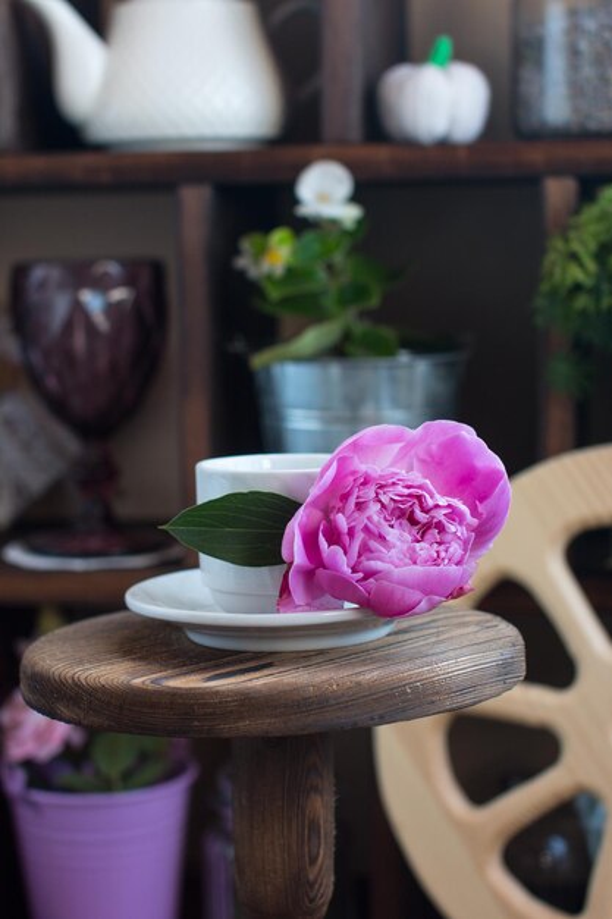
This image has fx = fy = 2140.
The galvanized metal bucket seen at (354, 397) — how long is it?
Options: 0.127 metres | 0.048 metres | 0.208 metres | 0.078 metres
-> 0.127 metres
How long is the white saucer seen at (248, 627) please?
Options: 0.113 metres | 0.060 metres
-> 0.113 metres
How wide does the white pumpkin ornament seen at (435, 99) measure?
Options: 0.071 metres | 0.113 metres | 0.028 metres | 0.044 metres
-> 0.071 metres
